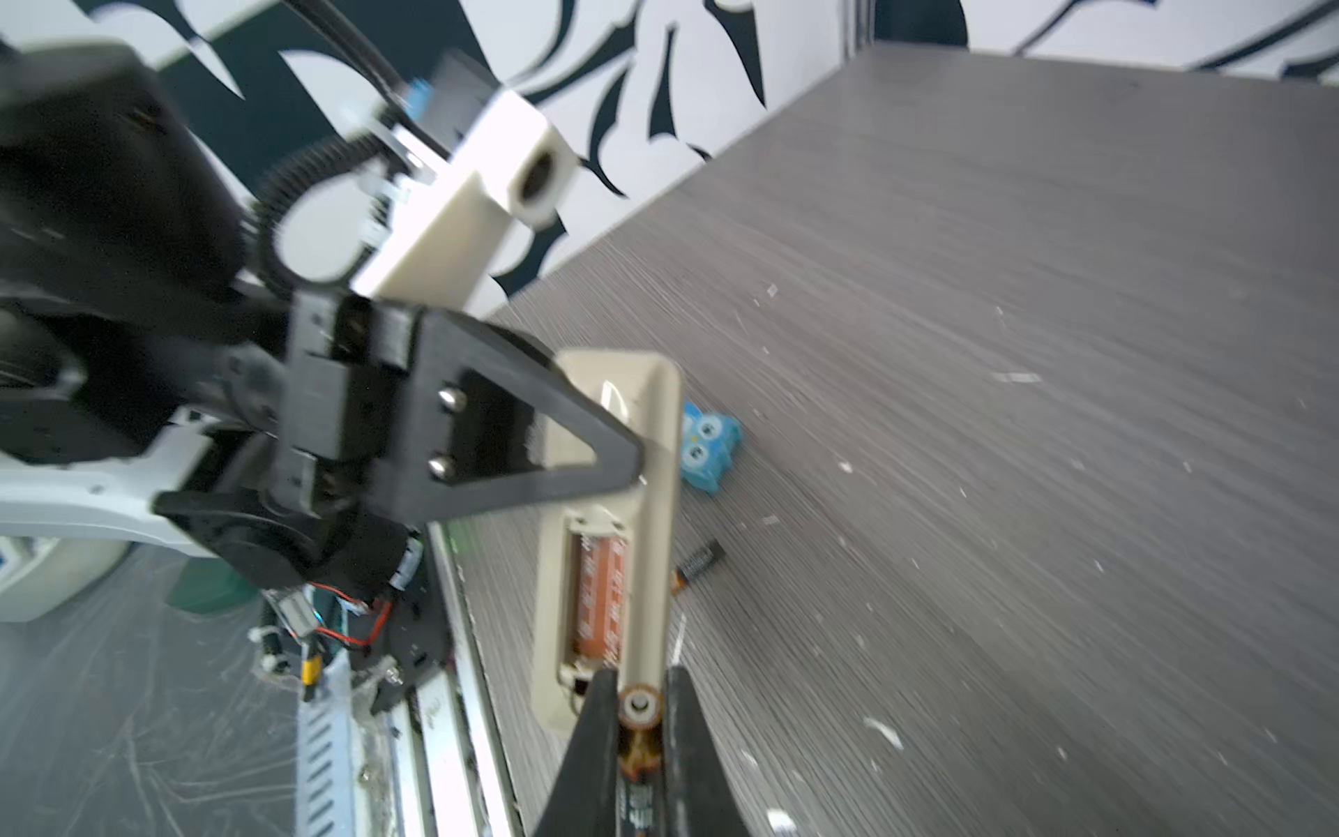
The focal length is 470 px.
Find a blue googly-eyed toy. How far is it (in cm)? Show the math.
Position in the image: (706, 445)
Edge pixels: (691, 486), (716, 412)
Apparent size = sqrt((716 - 691)^2 + (486 - 412)^2) = 78 px
Physical size ≈ 5.2 cm
Distance = focal length * physical size / apparent size = 470 * 5.2 / 78 = 31.3 cm
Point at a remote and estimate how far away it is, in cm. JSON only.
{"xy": [656, 552], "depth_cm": 16.0}
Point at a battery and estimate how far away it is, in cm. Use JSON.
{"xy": [642, 705], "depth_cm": 8.6}
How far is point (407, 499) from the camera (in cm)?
15.1
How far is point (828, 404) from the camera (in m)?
0.327
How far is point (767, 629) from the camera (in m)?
0.259
